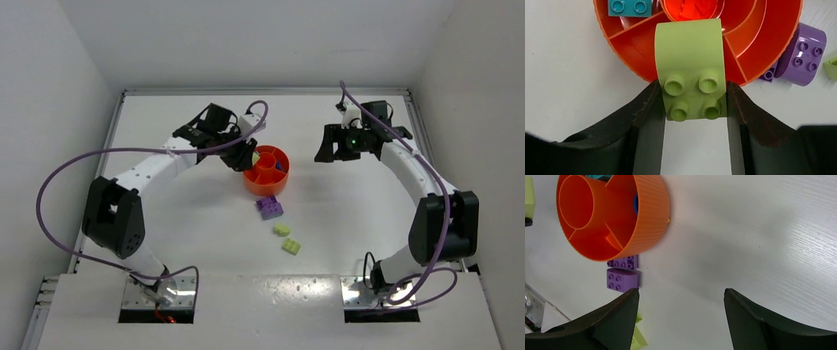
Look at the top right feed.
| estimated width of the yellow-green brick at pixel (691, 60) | 3.3 centimetres |
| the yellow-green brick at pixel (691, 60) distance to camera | 12.8 centimetres |
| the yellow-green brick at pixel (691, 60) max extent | 5.1 centimetres |
